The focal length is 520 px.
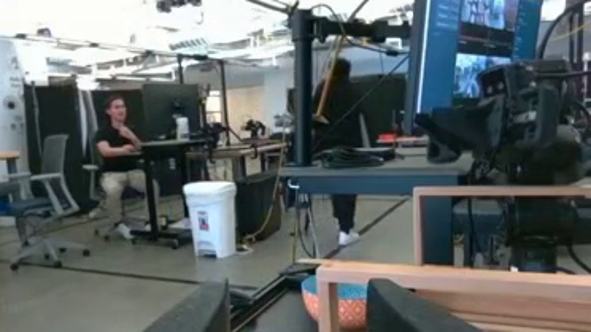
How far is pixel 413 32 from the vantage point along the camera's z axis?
1.029 metres

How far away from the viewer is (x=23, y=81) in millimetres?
5598

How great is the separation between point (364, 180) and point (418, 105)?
0.826ft

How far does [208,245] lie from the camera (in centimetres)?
418.2

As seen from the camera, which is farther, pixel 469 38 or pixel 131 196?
pixel 131 196

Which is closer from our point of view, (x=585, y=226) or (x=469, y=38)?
(x=585, y=226)

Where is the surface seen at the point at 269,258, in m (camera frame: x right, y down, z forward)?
(-0.216, 0.742, 4.089)

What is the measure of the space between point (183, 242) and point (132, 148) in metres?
0.971

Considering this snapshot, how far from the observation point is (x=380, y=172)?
119.8 centimetres

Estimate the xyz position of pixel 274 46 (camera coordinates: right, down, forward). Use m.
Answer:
(-0.260, -1.348, 6.006)

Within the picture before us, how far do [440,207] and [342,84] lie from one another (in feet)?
1.497

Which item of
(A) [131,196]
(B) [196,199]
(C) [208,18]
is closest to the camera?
(B) [196,199]

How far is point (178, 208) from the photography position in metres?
5.025

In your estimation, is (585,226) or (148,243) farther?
(148,243)

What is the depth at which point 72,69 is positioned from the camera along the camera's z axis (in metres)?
5.916

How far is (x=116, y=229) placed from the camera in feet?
16.774

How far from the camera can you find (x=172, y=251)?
4.427 meters

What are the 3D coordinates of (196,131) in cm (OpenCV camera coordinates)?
(-98.3, -33.9, 504.6)

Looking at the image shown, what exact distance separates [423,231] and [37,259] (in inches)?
164.88

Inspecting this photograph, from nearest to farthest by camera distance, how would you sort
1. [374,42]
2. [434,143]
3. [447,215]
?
[434,143] → [447,215] → [374,42]

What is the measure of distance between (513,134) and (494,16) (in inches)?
30.47

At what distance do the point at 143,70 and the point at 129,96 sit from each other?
138.4 cm

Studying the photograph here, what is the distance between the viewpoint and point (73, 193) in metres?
4.538
